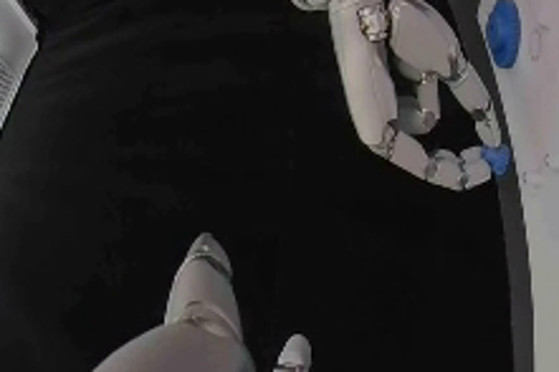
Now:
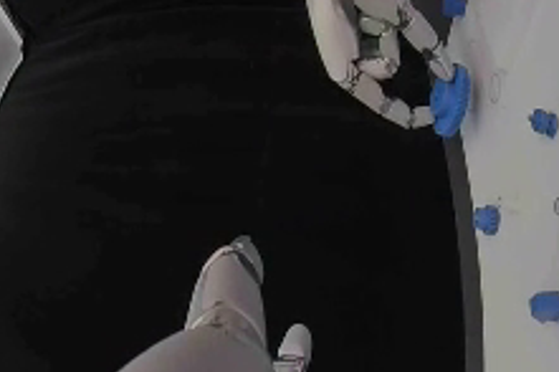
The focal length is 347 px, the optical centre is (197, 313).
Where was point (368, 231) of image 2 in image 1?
[400, 200]
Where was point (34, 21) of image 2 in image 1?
[47, 9]
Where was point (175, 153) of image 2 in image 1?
[200, 129]
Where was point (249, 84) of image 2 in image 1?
[271, 56]
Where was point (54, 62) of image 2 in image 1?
[70, 48]
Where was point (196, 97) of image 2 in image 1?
[218, 72]
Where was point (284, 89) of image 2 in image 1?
[308, 59]
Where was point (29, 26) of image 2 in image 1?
[42, 14]
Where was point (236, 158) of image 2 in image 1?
[262, 131]
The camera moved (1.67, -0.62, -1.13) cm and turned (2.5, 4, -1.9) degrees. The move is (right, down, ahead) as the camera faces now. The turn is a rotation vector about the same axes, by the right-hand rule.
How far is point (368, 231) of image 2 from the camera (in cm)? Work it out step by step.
Match in image 1: (400, 200)
Lens distortion: too large to triangulate
Depth ≈ 66.1 cm
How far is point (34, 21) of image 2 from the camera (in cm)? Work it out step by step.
Match in image 1: (47, 9)
Lens distortion: too large to triangulate
Depth ≈ 136.9 cm
